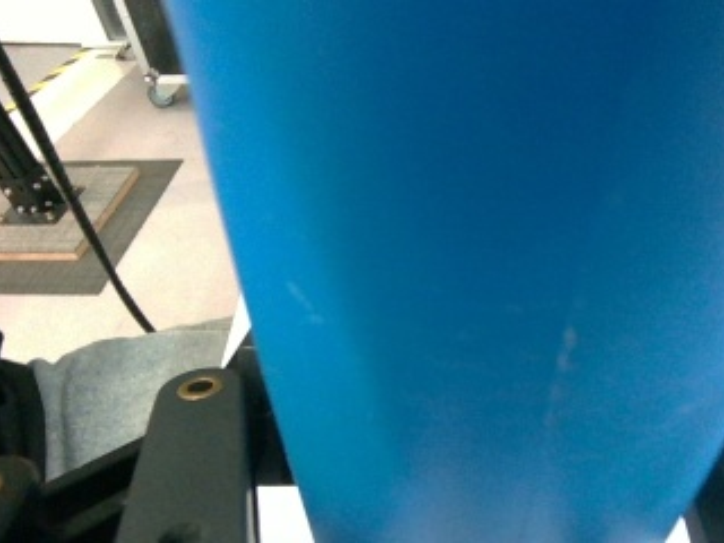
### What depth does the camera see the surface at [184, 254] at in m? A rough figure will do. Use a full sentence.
The distance between the lens and the surface at [184, 254] is 1.4 meters.

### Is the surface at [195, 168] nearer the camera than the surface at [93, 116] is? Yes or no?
yes

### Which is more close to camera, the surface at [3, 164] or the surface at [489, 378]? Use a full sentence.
Between the surface at [3, 164] and the surface at [489, 378], the one that comes first in depth is the surface at [489, 378].

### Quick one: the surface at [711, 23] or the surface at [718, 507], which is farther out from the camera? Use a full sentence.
Comparing the surface at [711, 23] and the surface at [718, 507], the more distant object is the surface at [718, 507].

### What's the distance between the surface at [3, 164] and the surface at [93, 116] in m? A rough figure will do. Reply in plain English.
Straight-line distance, the surface at [3, 164] to the surface at [93, 116]: 0.7 meters.

